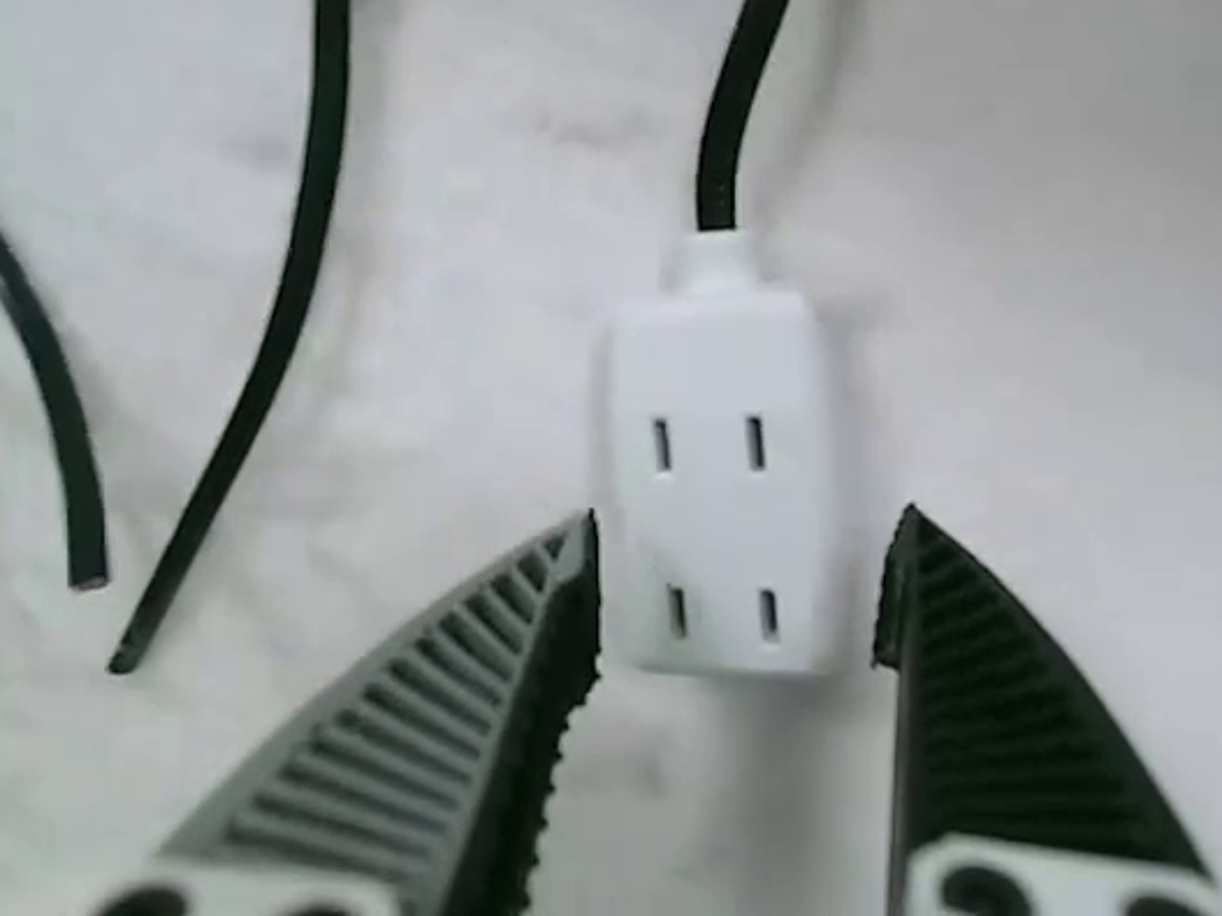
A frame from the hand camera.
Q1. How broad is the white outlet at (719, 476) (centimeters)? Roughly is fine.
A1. 3 centimeters

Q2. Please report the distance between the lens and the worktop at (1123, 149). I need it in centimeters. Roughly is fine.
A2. 13 centimeters

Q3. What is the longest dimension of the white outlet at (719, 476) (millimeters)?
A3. 63 millimeters

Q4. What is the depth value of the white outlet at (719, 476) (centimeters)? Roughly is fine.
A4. 15 centimeters

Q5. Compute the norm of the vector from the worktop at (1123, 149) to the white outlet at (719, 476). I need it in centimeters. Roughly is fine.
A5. 7 centimeters

